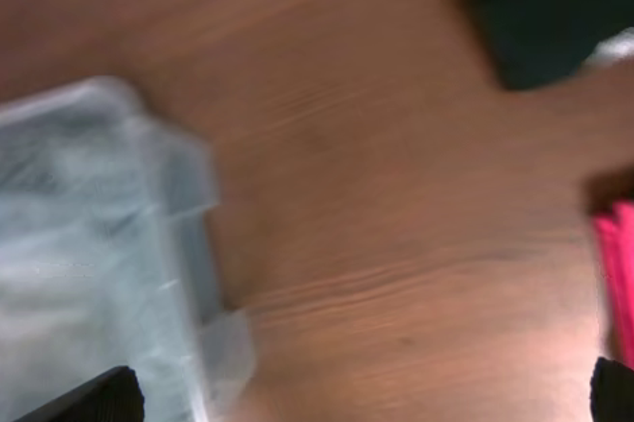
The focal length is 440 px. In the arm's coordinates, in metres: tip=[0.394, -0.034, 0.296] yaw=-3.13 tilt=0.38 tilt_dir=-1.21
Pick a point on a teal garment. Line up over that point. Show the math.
Teal garment: pixel (544, 27)
Where the gripper would land: (396, 244)
Error right in the image ≈ 0.113 m
Error up in the image ≈ 0.175 m
Image right, in the arm's axes = (cos(yaw), sin(yaw)) = (cos(-3.13), sin(-3.13)) = (-1.000, -0.012)
Image up, in the arm's axes = (-sin(yaw), cos(yaw)) = (0.012, -1.000)
Move = error right × image right + error up × image up = 0.113 × (-1.000, -0.012) + 0.175 × (0.012, -1.000) = (-0.111, -0.176) m
Target = tip + move = (0.394, -0.034) + (-0.111, -0.176) = (0.283, -0.210) m
Distance to move = √((-0.111)² + (-0.176)²) = 0.208 m
Lined up before the move (within 0.02 m)? 0.208 ≥ 0.02, so no
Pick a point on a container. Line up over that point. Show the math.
Container: pixel (70, 193)
Where the gripper would land: (396, 244)
Error right in the image ≈ -0.207 m
Error up in the image ≈ 0.044 m
Image right, in the arm's axes = (cos(yaw), sin(yaw)) = (cos(-3.13), sin(-3.13)) = (-1.000, -0.012)
Image up, in the arm's axes = (-sin(yaw), cos(yaw)) = (0.012, -1.000)
Move = error right × image right + error up × image up = -0.207 × (-1.000, -0.012) + 0.044 × (0.012, -1.000) = (0.208, -0.042) m
Target = tip + move = (0.394, -0.034) + (0.208, -0.042) = (0.602, -0.076) m
Distance to move = √(0.208² + (-0.042)²) = 0.212 m
Lined up before the move (within 0.02 m)? 0.212 ≥ 0.02, so no
